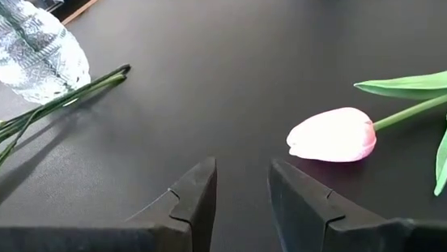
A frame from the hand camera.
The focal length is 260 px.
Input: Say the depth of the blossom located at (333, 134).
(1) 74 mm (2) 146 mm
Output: (2) 146 mm
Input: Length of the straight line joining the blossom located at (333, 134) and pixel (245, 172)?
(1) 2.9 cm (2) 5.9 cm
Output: (2) 5.9 cm
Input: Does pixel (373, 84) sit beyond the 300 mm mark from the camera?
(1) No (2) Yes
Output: (1) No
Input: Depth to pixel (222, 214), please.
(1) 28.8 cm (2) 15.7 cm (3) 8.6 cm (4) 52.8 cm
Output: (2) 15.7 cm
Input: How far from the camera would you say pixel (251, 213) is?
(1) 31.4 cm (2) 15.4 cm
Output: (2) 15.4 cm
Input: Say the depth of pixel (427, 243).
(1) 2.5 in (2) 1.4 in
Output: (2) 1.4 in
